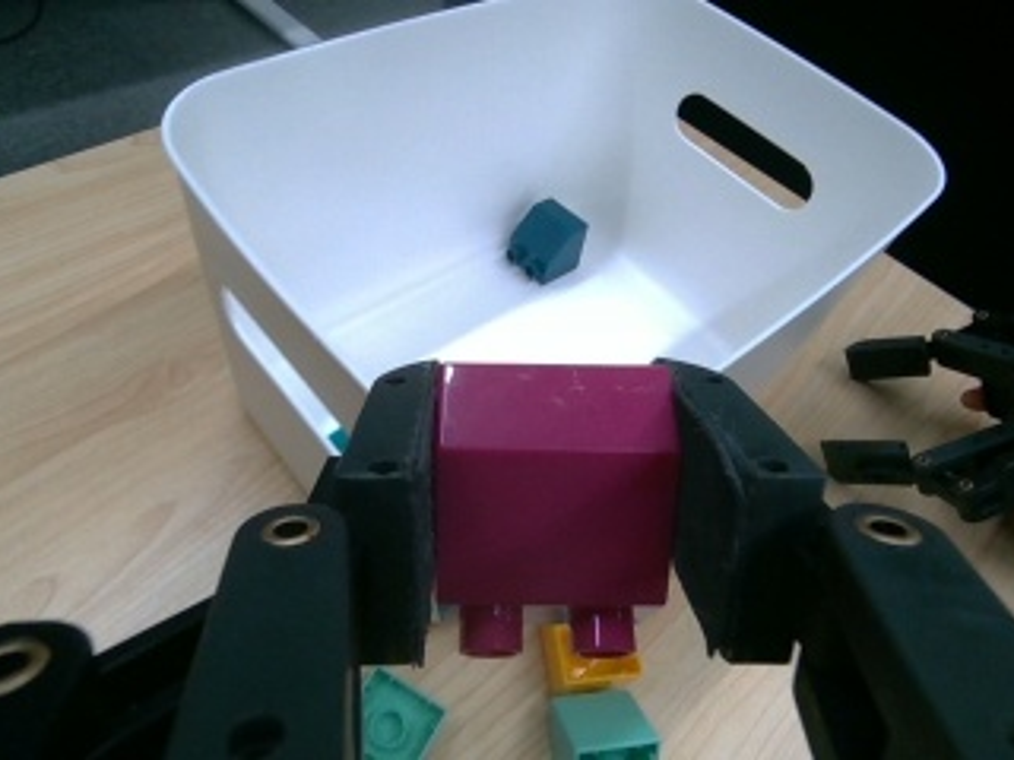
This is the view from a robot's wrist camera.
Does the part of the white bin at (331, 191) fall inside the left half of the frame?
yes
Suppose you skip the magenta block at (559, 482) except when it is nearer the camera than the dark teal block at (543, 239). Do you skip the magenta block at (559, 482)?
no
